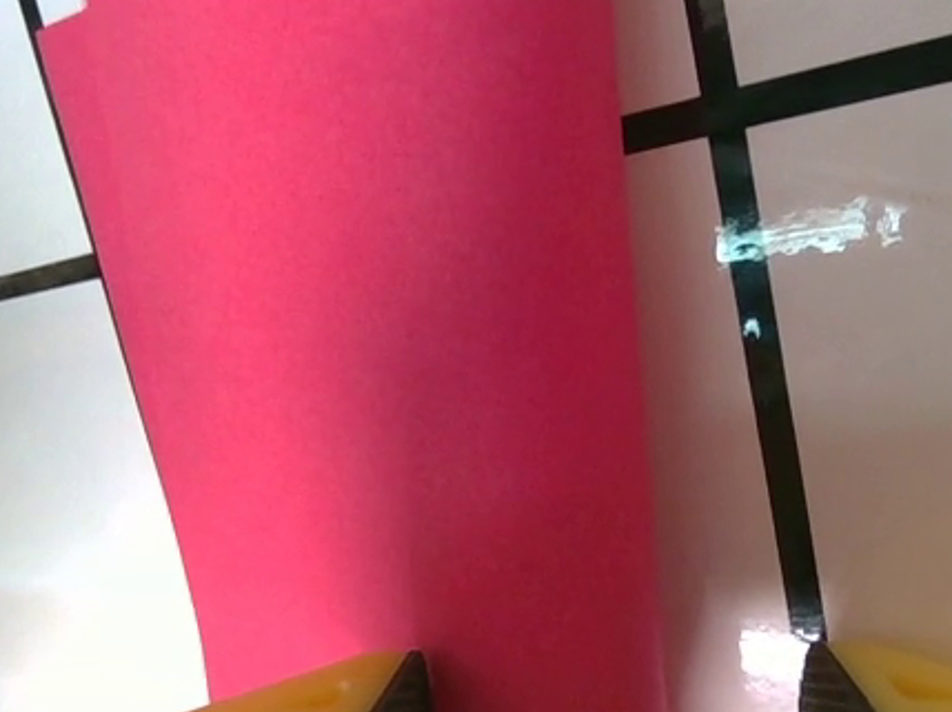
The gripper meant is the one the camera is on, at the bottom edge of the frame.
What is the up/down distance the TCP must travel in the tool frame to align with the red paper located at <333, 76>? Answer in a sentence.
According to the wrist camera, the red paper located at <333, 76> sits relative to the claw's center line at 0.058 meters up.
left or right of the jaws: the red paper located at <333, 76>
Answer in a sentence.
Horizontally, the red paper located at <333, 76> is offset from the gripper to the left.
How far forward along the gripper's axis does the red paper located at <333, 76> sit relative to the gripper's fingertips? Answer in a sentence.
The approach-axis offset between the TCP and the red paper located at <333, 76> is 0.037 meters.
